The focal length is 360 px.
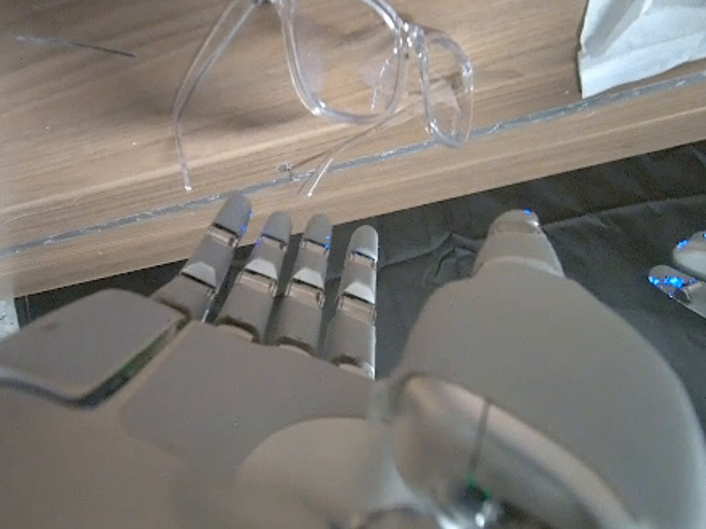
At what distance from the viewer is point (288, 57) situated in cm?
16.6

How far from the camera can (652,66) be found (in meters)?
0.253

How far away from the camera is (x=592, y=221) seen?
0.572 metres

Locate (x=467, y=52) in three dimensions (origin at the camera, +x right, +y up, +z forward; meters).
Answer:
(0.060, 0.106, 0.200)

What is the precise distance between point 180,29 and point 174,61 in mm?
18

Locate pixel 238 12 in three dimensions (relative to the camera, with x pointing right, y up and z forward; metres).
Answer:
(-0.044, 0.089, 0.134)

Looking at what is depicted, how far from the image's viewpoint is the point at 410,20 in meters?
0.165

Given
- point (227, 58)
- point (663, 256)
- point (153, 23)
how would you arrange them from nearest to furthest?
point (153, 23) < point (227, 58) < point (663, 256)

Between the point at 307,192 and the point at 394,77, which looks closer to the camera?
the point at 394,77

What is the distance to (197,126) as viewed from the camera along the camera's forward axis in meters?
0.202

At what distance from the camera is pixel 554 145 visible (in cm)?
42.1

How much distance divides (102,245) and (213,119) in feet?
0.972

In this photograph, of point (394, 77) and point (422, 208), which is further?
point (422, 208)

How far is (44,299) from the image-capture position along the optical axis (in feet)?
1.999

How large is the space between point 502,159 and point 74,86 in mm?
410

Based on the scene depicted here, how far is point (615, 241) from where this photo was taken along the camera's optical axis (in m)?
0.568

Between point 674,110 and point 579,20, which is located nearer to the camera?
point 579,20

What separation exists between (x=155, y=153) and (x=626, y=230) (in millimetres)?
634

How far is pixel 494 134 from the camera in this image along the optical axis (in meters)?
0.336

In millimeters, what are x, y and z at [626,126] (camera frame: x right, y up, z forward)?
(290, 137, 414)

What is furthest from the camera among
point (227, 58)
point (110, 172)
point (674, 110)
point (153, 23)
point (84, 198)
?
point (674, 110)

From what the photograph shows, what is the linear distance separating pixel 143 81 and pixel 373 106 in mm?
133

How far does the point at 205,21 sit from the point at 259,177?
169 mm
